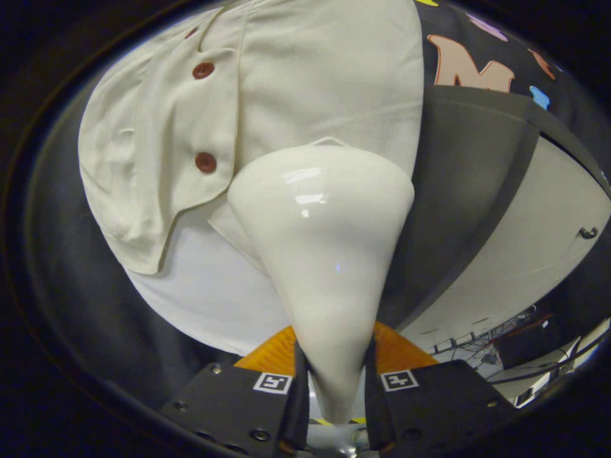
Relative to the camera, the buttons @ (205, 162) sits at a depth of 4.3 inches.
In the real scene, the shirt @ (309, 83) and point (342, 122) are separated by 1.2 inches, point to point.
The steamer @ (322, 254) sits 3.9 inches from the camera.
Measured from the camera, the shirt @ (309, 83) is 2.9 inches away.
